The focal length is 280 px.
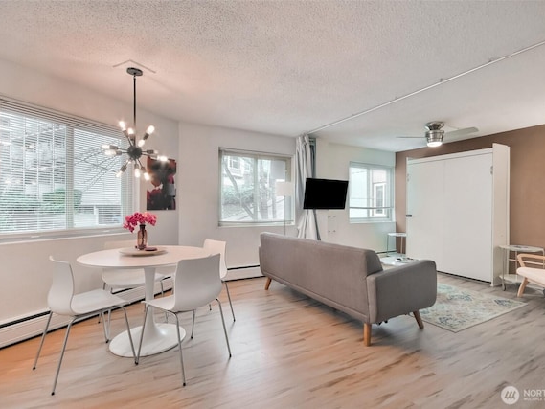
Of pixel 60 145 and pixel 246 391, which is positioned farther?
pixel 60 145

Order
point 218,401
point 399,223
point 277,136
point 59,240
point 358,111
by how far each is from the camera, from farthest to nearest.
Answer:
point 399,223
point 277,136
point 358,111
point 59,240
point 218,401

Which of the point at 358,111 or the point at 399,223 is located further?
the point at 399,223

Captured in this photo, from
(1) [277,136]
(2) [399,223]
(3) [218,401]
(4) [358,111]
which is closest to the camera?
(3) [218,401]

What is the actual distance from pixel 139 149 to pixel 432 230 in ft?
16.2

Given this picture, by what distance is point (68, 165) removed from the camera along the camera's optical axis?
3.14 meters

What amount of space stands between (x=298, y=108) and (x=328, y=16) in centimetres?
188

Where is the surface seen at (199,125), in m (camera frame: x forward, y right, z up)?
(4.53, -1.18, 1.28)

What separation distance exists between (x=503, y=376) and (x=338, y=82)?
9.63 feet

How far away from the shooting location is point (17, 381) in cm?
203

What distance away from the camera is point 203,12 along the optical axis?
189 cm

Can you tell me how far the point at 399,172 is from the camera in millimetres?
6610

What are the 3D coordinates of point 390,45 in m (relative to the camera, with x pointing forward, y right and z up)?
(2.21, 0.96, 1.30)

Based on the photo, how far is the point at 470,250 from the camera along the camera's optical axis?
14.5ft

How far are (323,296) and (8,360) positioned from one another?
281 cm

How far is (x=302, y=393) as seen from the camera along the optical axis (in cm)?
184

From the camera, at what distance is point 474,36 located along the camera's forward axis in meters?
2.06

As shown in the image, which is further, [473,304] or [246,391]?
[473,304]

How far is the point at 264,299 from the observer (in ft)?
12.1

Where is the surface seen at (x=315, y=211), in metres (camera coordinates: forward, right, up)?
(5.27, 0.83, -0.13)

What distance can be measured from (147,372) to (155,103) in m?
3.05

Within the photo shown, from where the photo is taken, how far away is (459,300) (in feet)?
11.5

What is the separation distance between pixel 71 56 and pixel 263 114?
224 centimetres
